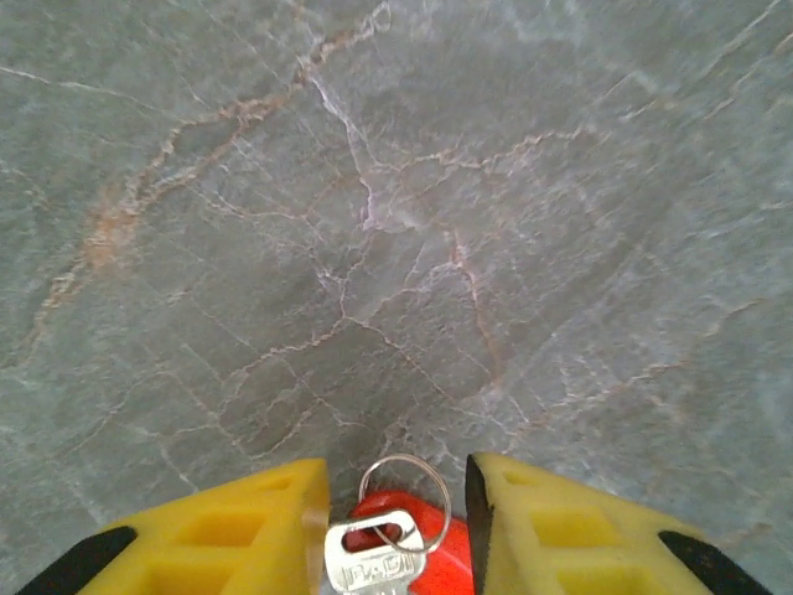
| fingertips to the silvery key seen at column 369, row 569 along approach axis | 0.9 centimetres |
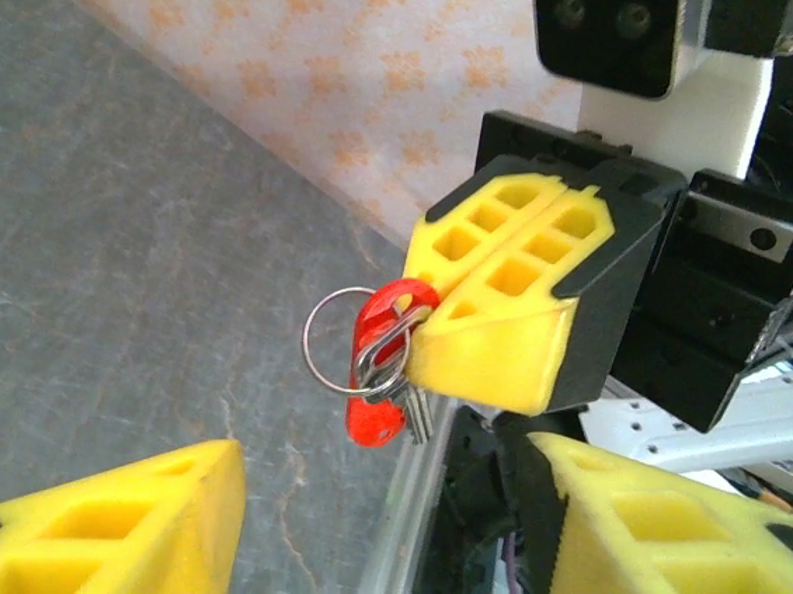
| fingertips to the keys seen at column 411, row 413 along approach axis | 3.8 centimetres |
